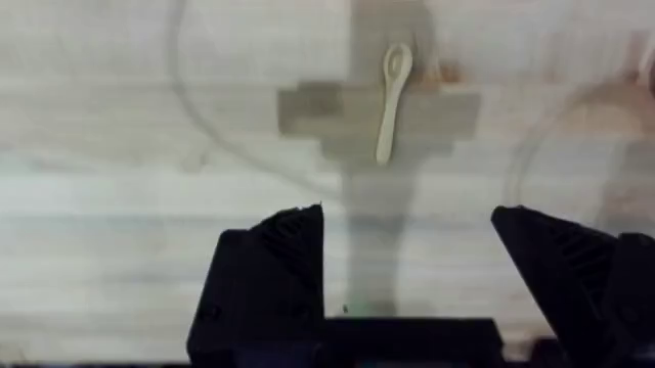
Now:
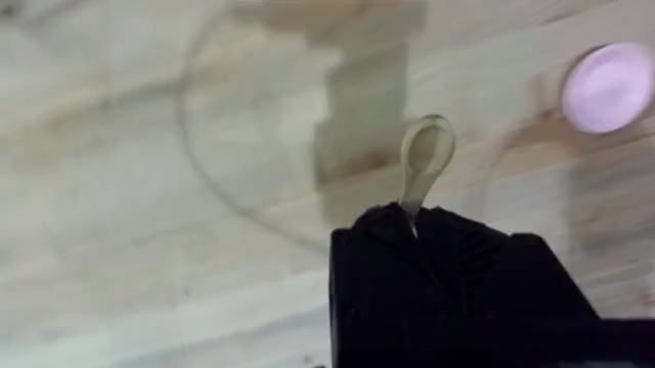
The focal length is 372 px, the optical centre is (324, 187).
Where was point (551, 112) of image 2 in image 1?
[638, 76]
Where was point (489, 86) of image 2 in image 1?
[592, 27]
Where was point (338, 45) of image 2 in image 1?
out of view
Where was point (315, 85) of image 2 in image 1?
out of view
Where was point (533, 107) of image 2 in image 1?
[623, 65]
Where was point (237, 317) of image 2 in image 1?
[247, 206]
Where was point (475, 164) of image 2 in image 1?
[542, 109]
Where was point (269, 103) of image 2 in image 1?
out of view
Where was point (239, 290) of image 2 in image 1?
[258, 178]
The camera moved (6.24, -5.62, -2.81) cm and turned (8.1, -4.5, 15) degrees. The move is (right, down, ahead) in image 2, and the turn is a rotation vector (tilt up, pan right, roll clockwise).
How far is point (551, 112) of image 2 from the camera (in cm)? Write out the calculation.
Match in image 1: (638, 76)
Lens distortion: small
Without the rotation = (638, 76) rotated by (-8.1, 4.5, -15) degrees = (640, 44)
Shift in x = 640 - 551 = 89 px
Pixels from centre = 640 - 324 = 316 px
Depth = (focal length × move right - pixels from centre × move ahead) / shift = (372 × 6.24 - 316 × (-2.81)) / 89 = (2321.28 - (-887.96)) / 89 = 3209.24 / 89 = 36.1 cm
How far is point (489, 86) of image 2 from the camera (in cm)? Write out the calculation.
Match in image 1: (592, 27)
Lens distortion: small
Without the rotation = (592, 27) rotated by (-8.1, 4.5, -15) degrees = (575, 13)
Shift in x = 575 - 489 = 86 px
Pixels from centre = 575 - 324 = 251 px
Depth = (focal length × move right - pixels from centre × move ahead) / shift = (372 × 6.24 - 251 × (-2.81)) / 86 = (2321.28 - (-705.31)) / 86 = 3026.59 / 86 = 35.2 cm
